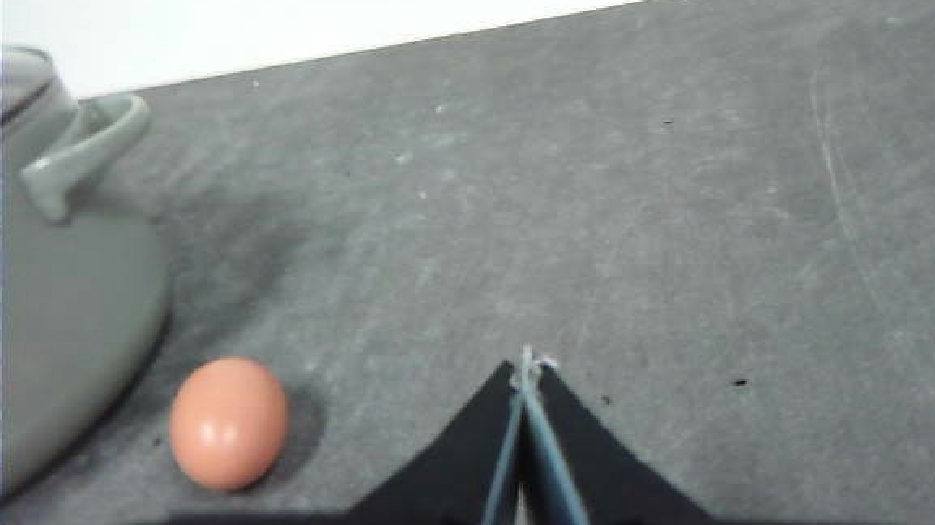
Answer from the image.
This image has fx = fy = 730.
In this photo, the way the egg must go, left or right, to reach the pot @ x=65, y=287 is left.
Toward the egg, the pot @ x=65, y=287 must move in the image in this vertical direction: down.
